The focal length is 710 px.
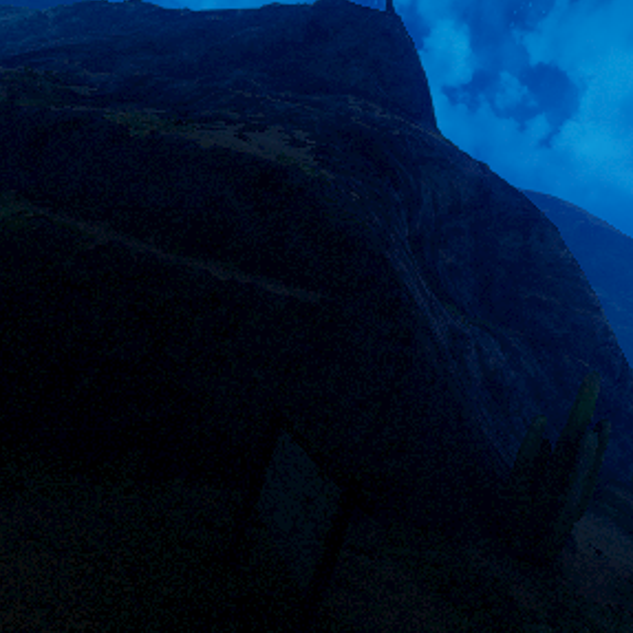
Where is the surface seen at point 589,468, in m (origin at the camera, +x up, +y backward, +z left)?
(-2.93, -14.89, -5.24)

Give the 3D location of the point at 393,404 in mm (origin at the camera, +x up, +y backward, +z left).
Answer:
(-1813, -15240, -1558)

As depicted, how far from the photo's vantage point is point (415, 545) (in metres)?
13.2

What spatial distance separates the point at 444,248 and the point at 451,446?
47.5 feet

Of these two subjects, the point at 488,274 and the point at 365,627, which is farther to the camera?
the point at 488,274

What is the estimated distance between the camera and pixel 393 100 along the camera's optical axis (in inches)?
1446

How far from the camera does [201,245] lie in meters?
15.8

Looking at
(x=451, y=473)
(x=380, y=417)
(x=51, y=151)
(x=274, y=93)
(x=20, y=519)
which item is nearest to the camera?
(x=20, y=519)

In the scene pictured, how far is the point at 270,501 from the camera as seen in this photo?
8.96 m

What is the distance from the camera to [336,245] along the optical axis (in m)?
17.1

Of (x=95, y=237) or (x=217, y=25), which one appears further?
(x=217, y=25)

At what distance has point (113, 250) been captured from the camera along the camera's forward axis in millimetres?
13620

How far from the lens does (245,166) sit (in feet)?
58.4

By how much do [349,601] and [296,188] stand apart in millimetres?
10934

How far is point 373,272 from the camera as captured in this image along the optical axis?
16591 millimetres

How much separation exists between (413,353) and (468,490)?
10.8 ft

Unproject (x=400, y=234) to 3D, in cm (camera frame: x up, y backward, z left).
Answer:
(264, -2309, -261)

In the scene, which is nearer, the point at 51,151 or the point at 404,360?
the point at 404,360

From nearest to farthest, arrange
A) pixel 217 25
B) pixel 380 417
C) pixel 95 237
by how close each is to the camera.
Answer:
1. pixel 95 237
2. pixel 380 417
3. pixel 217 25

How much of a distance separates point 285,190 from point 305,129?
862 centimetres

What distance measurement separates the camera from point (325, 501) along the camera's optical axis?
7452mm

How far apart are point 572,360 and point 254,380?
21.0m

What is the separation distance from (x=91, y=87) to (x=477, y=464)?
20.8m
